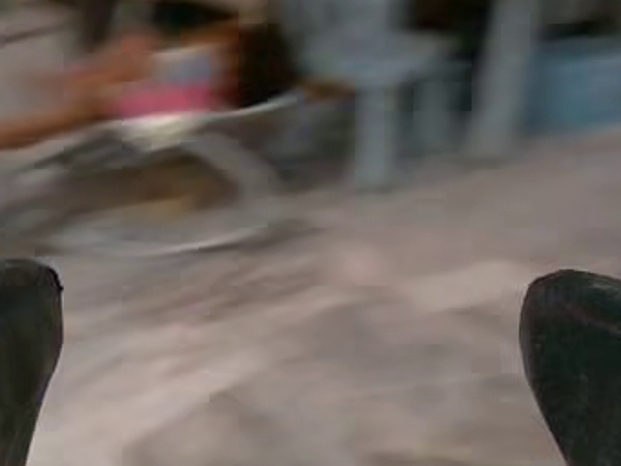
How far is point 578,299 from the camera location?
0.094 meters

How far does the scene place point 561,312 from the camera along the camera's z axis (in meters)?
0.096

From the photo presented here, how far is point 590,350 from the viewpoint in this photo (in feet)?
0.282

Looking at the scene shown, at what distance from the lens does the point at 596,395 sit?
85 millimetres

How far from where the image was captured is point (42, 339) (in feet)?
0.306

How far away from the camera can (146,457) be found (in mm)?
1045

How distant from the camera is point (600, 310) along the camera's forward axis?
0.293 feet
